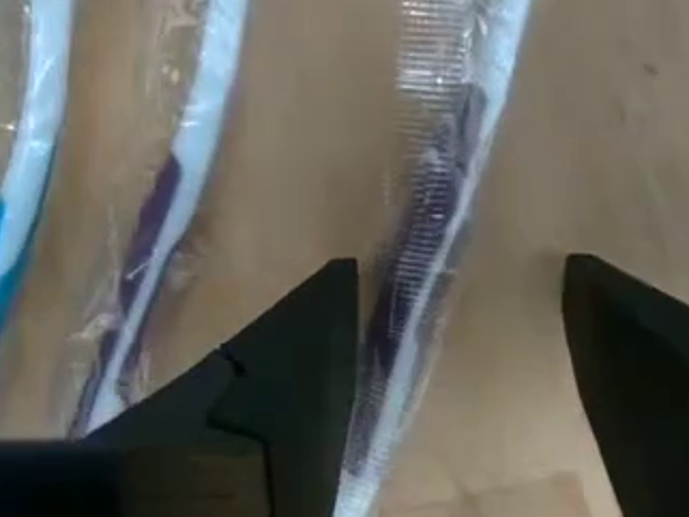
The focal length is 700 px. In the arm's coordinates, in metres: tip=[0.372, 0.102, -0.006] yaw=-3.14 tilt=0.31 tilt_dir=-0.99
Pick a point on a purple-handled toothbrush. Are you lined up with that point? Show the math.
Purple-handled toothbrush: pixel (432, 202)
Where the gripper would land: (480, 279)
Offset right in the image ≈ -0.008 m
Offset up in the image ≈ 0.014 m
Image right, in the arm's axes = (cos(yaw), sin(yaw)) = (cos(-3.14), sin(-3.14)) = (-1.000, -0.002)
Image up, in the arm's axes = (-sin(yaw), cos(yaw)) = (0.002, -1.000)
Move = offset right * image right + offset up * image up = -0.008 * (-1.000, -0.002) + 0.014 * (0.002, -1.000) = (0.008, -0.014) m
New position = tip + move = (0.372, 0.102) + (0.008, -0.014) = (0.380, 0.088) m
Distance to move = sqrt(0.008^2 + (-0.014)^2) = 0.016 m
Lined up (within 0.02 m)? 0.016 < 0.02, so yes
